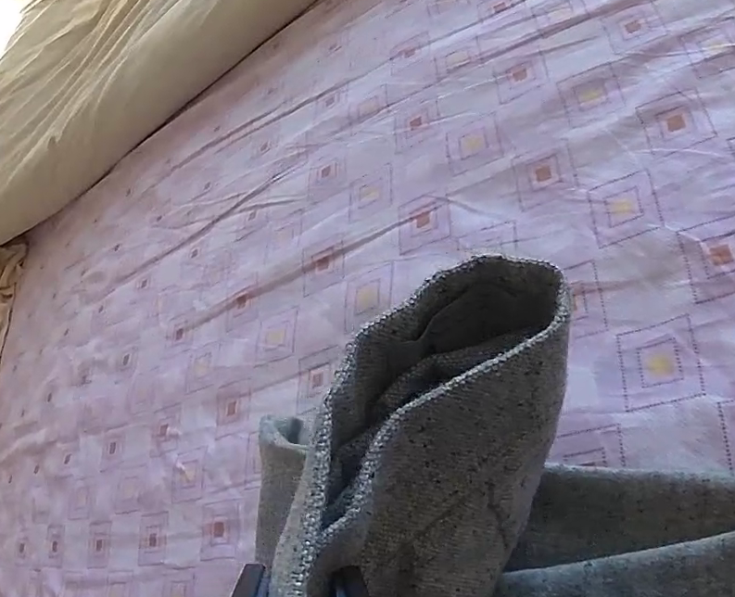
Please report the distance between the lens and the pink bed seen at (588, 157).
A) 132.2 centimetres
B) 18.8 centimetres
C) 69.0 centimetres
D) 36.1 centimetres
D) 36.1 centimetres
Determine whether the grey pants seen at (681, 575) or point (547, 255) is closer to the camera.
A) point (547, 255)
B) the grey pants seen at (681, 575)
B) the grey pants seen at (681, 575)
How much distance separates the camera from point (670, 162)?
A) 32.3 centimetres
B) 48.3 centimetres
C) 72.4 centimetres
A) 32.3 centimetres
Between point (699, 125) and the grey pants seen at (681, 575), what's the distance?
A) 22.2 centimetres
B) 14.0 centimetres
A) 22.2 centimetres
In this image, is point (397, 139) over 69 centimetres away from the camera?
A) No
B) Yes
A) No
